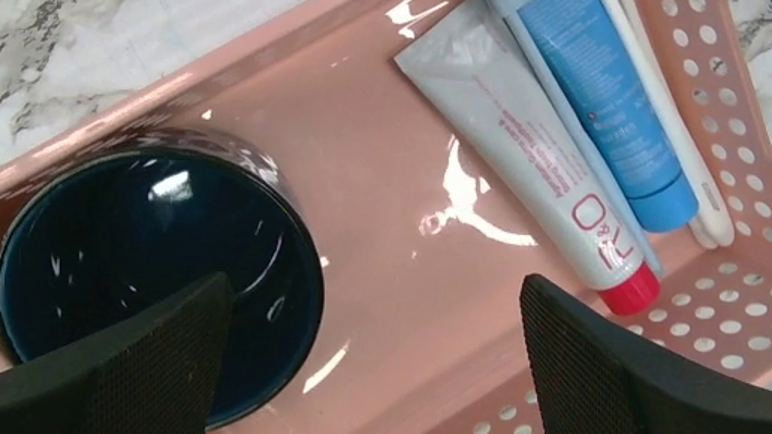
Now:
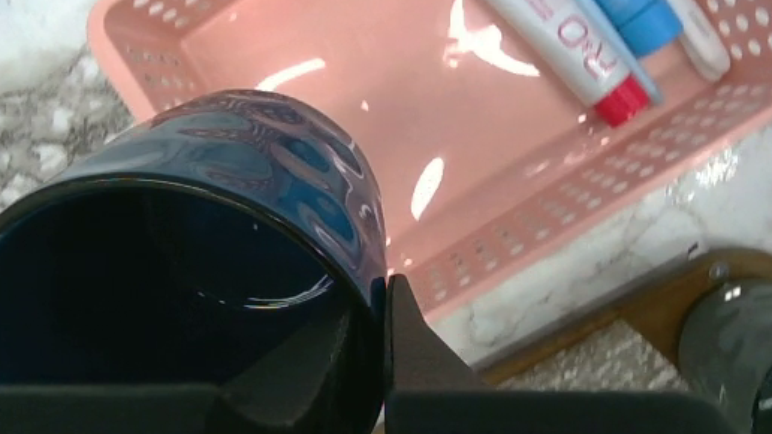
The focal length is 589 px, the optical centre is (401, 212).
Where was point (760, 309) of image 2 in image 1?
out of view
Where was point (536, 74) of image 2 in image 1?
[529, 240]
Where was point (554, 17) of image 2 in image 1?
[569, 193]
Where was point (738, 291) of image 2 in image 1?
out of view
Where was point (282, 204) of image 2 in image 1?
moved
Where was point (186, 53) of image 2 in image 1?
hidden
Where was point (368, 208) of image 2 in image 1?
moved
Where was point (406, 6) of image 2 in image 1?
[378, 158]
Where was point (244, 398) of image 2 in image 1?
on the gripper
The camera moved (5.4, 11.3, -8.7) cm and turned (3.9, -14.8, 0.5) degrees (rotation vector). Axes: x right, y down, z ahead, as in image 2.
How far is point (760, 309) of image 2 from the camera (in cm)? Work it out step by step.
Same point in image 1: out of view, so can't triangulate
Depth by eye ≈ 29.5 cm
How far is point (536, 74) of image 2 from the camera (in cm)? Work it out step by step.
Same point in image 1: (529, 240)
Lens distortion: small
Corrected for the turn = (529, 240) rotated by (-3.9, 14.8, -0.5) degrees = (704, 283)
Shift in y = 283 − 74 = 209 px
Pixels from centre = 283 − 212 = 71 px
Depth = (focal length × move down − pixels from centre × move ahead) / shift = (589 × 11.3 − 71 × (-8.7)) / 209 = (6655.7 − (-617.7)) / 209 = 7273.4 / 209 = 34.8 cm
